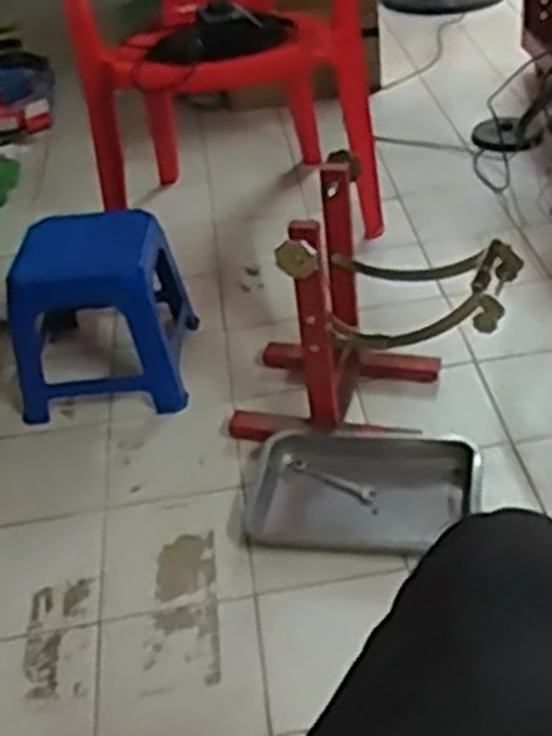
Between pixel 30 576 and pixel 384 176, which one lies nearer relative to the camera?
pixel 30 576

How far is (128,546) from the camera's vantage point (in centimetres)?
130.8

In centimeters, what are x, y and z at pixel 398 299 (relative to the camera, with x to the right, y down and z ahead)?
(20.2, -11.4, 158.7)

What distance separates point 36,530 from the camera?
53.38 inches

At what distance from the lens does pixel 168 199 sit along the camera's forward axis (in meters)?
2.069

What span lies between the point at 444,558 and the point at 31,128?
6.579ft

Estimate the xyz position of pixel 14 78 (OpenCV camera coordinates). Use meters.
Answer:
(-0.624, -0.692, 2.288)

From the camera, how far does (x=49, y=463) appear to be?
4.768 feet

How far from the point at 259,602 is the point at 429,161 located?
1087 mm

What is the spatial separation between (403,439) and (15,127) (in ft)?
4.573

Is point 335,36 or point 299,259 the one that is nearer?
point 299,259

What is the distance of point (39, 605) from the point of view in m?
1.245

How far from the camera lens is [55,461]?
1453mm

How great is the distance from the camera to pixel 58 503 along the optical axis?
4.546ft

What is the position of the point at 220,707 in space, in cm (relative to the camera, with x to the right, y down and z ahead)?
(-6.2, 38.5, 112.4)

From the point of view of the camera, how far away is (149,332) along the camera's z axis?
144.0 cm

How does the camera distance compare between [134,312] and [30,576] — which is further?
[134,312]

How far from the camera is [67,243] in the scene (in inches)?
56.92

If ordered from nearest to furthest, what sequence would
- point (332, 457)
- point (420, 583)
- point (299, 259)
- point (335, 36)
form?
point (420, 583) < point (299, 259) < point (332, 457) < point (335, 36)

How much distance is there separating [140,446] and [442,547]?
3.140 feet

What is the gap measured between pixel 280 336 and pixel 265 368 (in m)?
0.081

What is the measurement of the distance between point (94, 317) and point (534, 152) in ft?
2.910

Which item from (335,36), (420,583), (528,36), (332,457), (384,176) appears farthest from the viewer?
(528,36)
